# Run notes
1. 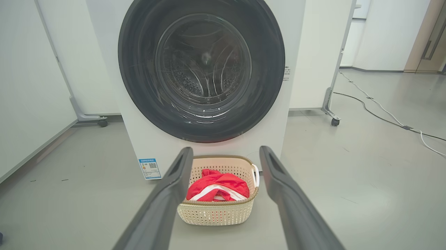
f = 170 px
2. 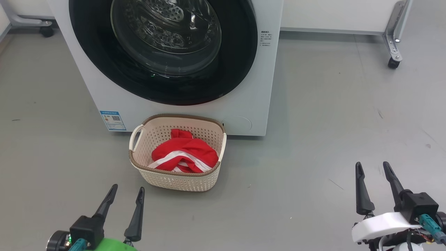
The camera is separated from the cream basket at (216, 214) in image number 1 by 0.465 m.
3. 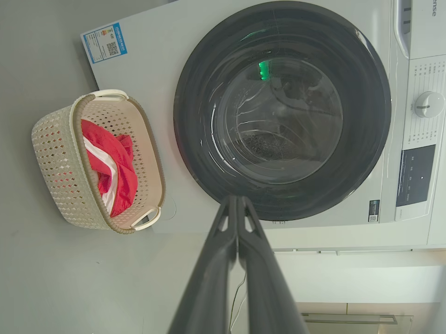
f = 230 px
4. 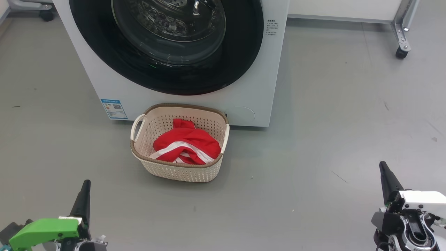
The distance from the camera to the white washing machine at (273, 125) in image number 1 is 0.601 m.
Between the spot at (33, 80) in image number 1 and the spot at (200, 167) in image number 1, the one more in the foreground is the spot at (200, 167) in image number 1.
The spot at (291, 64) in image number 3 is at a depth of 0.462 m.
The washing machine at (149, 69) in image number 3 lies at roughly 0.509 m from the camera.
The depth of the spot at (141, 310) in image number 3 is 0.665 m.
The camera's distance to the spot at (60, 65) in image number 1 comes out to 0.987 m.
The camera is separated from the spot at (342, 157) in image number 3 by 0.472 m.
